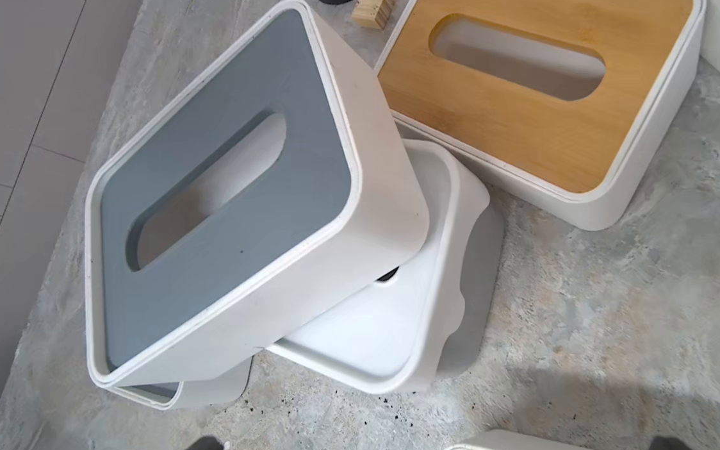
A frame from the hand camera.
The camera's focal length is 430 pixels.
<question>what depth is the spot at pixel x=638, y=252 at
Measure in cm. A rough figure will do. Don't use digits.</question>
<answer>Twenty-three centimetres.</answer>
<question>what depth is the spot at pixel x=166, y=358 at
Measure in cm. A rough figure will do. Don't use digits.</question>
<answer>Twenty-three centimetres.</answer>
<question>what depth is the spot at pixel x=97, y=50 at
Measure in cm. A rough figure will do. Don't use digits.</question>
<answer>Seventy-three centimetres.</answer>
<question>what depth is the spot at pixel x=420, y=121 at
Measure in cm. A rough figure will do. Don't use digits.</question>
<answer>Twenty-seven centimetres.</answer>
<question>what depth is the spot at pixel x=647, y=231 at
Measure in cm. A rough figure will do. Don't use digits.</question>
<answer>Twenty-three centimetres.</answer>
